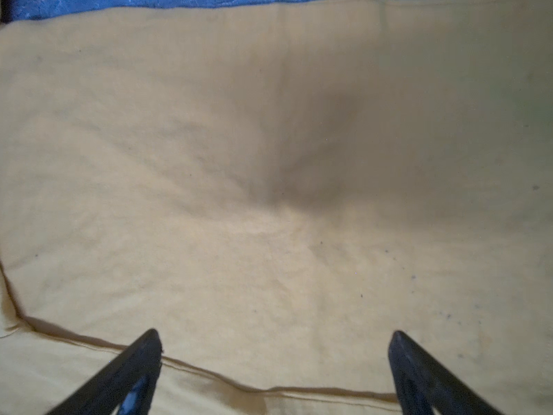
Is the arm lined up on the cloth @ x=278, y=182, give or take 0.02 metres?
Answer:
no
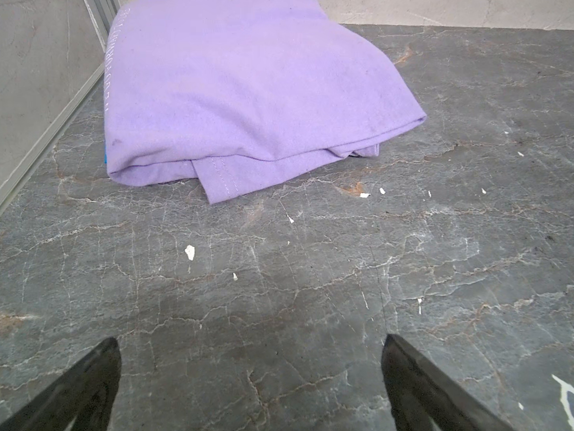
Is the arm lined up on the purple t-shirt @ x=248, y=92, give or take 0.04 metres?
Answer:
no
